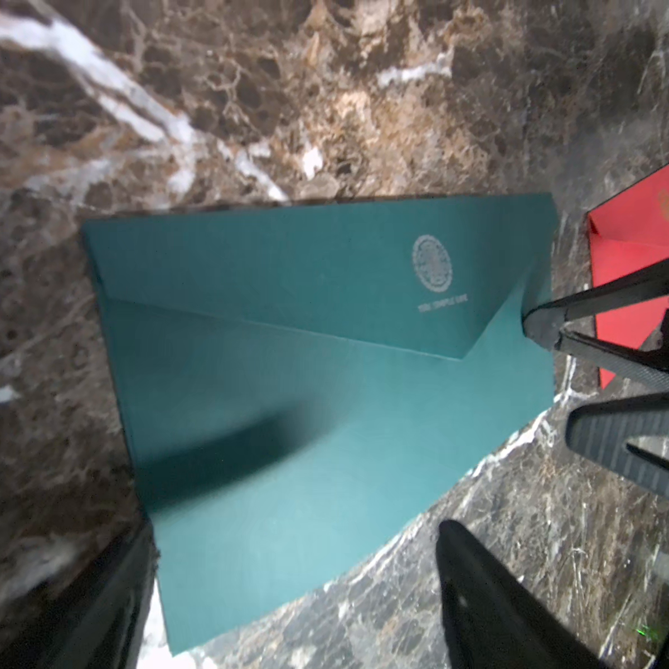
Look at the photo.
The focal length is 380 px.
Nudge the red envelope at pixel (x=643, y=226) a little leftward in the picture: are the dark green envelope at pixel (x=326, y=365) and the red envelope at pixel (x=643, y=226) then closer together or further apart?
closer together
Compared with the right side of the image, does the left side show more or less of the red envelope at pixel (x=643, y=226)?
less
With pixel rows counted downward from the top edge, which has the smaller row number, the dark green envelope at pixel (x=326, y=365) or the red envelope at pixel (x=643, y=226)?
the red envelope
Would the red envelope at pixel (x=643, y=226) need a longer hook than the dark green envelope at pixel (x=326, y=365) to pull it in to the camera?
yes
